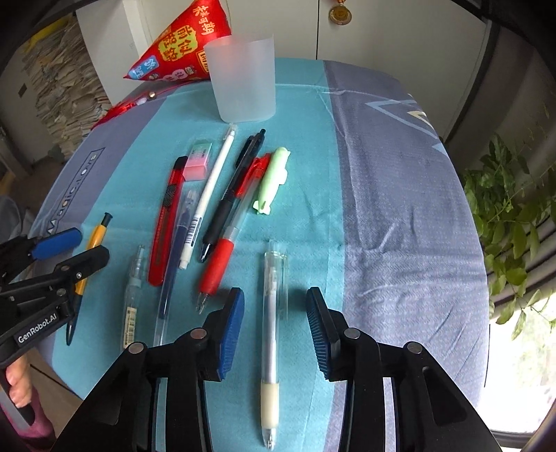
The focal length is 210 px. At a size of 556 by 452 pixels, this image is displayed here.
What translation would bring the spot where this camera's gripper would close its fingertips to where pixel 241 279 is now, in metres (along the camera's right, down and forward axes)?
(-0.023, -0.010, 0.004)

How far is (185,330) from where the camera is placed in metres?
0.118

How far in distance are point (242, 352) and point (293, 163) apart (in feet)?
0.496

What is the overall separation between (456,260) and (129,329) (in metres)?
0.254

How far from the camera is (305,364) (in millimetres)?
109

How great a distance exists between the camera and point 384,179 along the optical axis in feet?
0.551

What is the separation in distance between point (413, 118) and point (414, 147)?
0.254 ft

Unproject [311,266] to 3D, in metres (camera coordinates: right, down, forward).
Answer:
(0.023, 0.019, 0.135)

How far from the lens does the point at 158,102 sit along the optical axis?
26.2cm

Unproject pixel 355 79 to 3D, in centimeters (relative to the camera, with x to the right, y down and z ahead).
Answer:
(13.5, -26.7, 27.0)

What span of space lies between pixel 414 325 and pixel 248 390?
11.3 centimetres

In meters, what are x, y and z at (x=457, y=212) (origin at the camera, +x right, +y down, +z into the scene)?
(0.174, -0.024, 0.150)

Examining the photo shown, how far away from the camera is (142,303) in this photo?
4.96 inches

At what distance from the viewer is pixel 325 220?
150 mm

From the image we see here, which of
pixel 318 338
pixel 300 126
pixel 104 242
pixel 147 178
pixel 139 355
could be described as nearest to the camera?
pixel 139 355

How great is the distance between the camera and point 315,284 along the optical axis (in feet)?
0.425

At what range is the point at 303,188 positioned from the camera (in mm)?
165

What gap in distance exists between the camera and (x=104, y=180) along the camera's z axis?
186mm

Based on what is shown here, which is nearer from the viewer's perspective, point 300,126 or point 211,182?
point 211,182

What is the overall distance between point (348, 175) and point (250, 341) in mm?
148

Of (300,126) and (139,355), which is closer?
(139,355)

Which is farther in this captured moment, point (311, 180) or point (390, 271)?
point (311, 180)

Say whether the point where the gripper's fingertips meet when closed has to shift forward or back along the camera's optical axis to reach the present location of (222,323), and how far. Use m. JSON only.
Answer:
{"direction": "back", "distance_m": 0.047}

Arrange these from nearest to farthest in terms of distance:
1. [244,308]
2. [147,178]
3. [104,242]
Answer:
[244,308] → [104,242] → [147,178]

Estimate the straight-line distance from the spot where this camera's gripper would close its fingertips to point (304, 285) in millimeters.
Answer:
18

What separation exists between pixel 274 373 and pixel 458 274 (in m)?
0.156

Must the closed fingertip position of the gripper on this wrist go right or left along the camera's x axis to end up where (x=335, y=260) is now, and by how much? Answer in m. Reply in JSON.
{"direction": "right", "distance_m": 0.038}
